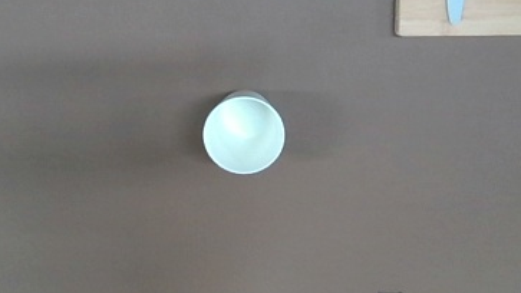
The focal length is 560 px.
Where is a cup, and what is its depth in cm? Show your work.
Location: (241, 131)
Edges: (216, 106), (272, 162)
Size in pixels = √((272 - 216)² + (162 - 106)²) = 79 px
Actual size ≈ 8.4 cm
Depth = focal length · actual size / size in pixels = 560 · 8.4 / 79 = 59.5 cm
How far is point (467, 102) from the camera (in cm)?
60.1
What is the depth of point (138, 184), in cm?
62.2
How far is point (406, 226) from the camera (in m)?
0.633
